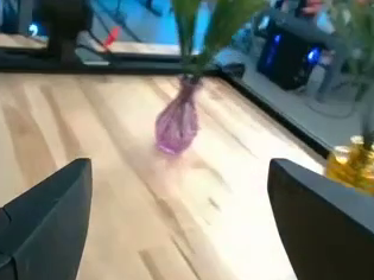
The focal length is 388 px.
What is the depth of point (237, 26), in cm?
46.3
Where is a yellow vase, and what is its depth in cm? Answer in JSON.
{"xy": [356, 164], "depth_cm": 50.3}
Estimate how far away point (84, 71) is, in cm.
73.0
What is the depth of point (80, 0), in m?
0.64
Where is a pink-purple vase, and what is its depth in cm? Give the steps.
Location: (177, 126)
Edge pixels: (158, 117), (197, 117)
Size in the image = 197 - 158 = 39 px
Actual size: about 5.6 cm
Distance = focal length * actual size / size in the image = 388 * 5.6 / 39 = 55.7 cm
